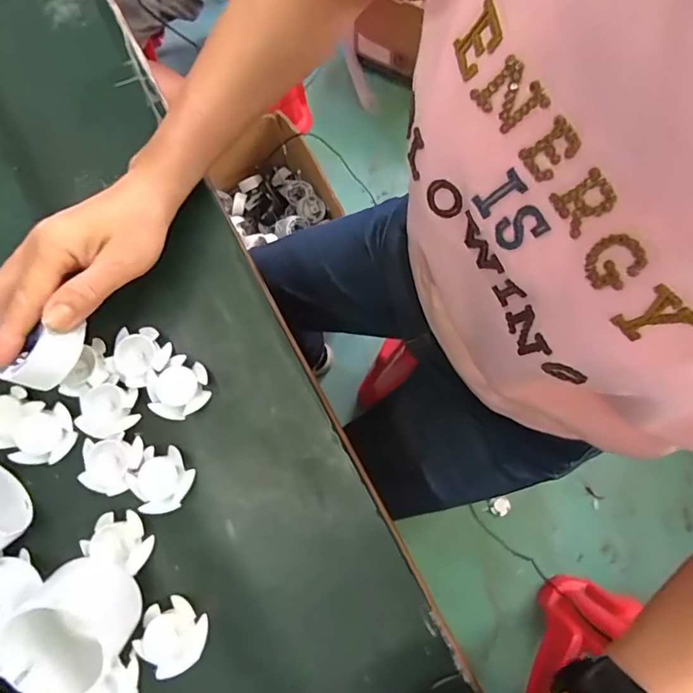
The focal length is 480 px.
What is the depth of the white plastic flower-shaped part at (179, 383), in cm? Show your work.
Edges: (179, 354), (179, 421)
Physical span ≈ 4.5 cm
Apparent span = 421 - 354 = 67 px
Distance = focal length · physical span / apparent span = 480 · 4.5 / 67 = 32.2 cm
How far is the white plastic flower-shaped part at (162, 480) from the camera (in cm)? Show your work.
Edges: (151, 446), (151, 515)
Physical span ≈ 4.4 cm
Apparent span = 515 - 446 = 69 px
Distance = focal length · physical span / apparent span = 480 · 4.4 / 69 = 30.6 cm
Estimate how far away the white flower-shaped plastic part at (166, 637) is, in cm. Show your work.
Edges: (145, 661), (204, 613)
Physical span ≈ 4.7 cm
Apparent span = √((204 - 145)² + (661 - 613)²) = 76 px
Distance = focal length · physical span / apparent span = 480 · 4.7 / 76 = 29.7 cm
